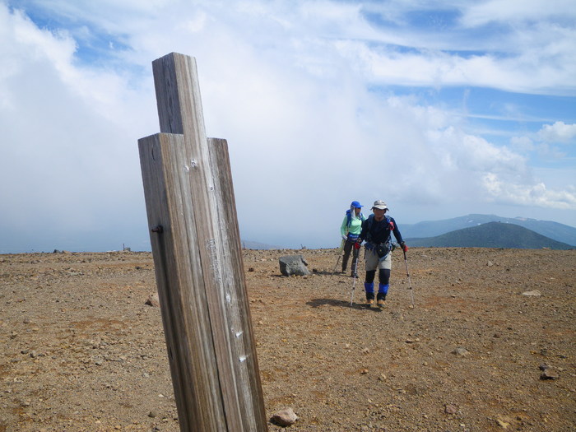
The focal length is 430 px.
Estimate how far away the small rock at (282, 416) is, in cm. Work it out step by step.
Edges: (272, 424), (294, 412)
Real size ≈ 27.2 cm
Apparent size = √((294 - 272)² + (424 - 412)²) = 25 px
Depth = focal length × real size / apparent size = 430 × 27.2 / 25 = 467.8 cm
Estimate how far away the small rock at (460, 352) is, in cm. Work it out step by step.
Edges: (453, 349), (468, 354)
Real size ≈ 24.1 cm
Apparent size = √((468 - 453)² + (354 - 349)²) = 16 px
Depth = focal length × real size / apparent size = 430 × 24.1 / 16 = 647.7 cm
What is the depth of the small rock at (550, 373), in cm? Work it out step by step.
Edges: (540, 375), (558, 375)
Real size ≈ 23.8 cm
Apparent size = 558 - 540 = 18 px
Depth = focal length × real size / apparent size = 430 × 23.8 / 18 = 568.6 cm
